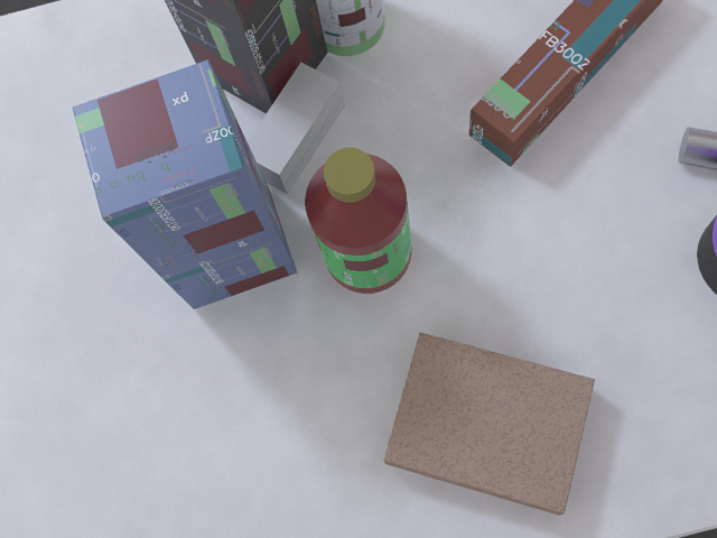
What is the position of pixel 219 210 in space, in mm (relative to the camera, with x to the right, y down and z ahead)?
(-82, -35, 536)

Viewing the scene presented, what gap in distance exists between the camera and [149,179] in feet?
1.64

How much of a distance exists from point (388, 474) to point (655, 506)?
0.593ft

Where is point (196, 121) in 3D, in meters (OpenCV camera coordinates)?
(-0.090, -0.082, 0.509)

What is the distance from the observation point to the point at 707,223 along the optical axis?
66.9 centimetres

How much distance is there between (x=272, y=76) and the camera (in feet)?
2.20

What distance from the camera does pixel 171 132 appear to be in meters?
0.51

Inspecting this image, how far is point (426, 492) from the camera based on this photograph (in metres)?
0.63

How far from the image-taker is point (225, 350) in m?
0.67

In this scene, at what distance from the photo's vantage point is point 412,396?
62.1 centimetres

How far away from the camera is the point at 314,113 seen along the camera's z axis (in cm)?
68.0

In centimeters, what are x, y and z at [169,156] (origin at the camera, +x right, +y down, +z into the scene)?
(-10.4, -6.2, 50.4)

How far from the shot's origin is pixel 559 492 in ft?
1.95

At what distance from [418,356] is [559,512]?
0.14m

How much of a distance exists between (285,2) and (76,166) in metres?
0.23

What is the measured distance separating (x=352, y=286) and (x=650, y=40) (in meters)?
0.30

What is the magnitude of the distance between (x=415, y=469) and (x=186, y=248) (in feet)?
0.68

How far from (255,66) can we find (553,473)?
344 millimetres
